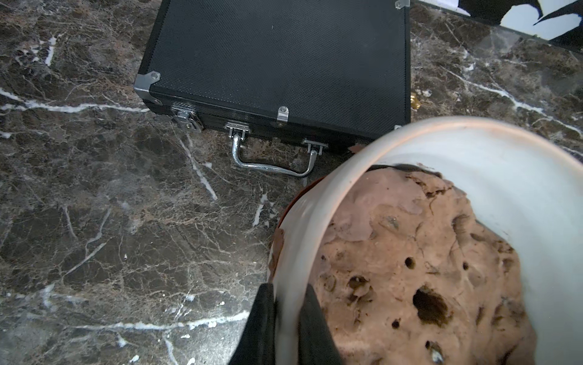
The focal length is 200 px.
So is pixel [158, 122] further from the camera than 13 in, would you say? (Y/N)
N
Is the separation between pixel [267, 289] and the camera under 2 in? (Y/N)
N
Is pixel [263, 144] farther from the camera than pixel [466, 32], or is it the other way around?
pixel [466, 32]
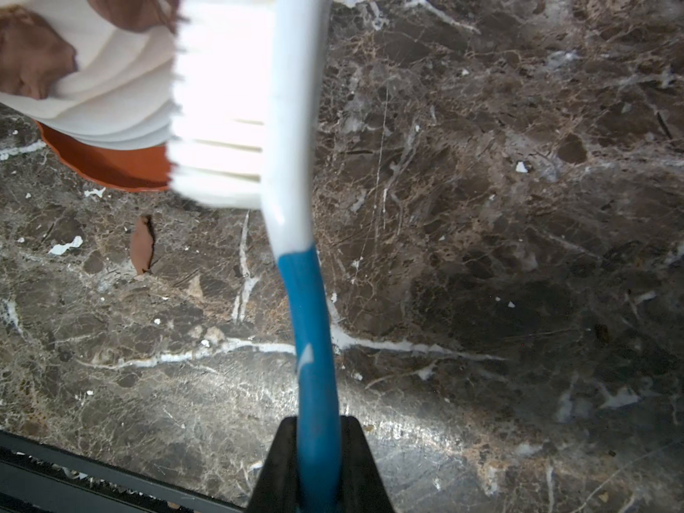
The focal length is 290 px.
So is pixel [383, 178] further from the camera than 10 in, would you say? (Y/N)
N
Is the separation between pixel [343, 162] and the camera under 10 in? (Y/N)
Y
